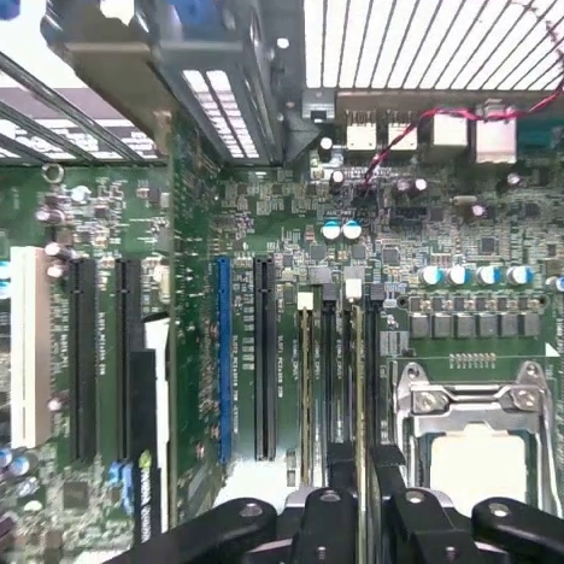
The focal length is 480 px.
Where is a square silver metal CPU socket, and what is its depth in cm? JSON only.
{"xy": [477, 433], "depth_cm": 21.5}
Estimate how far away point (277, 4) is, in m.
0.125
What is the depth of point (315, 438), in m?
0.217
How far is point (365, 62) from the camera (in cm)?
16.3
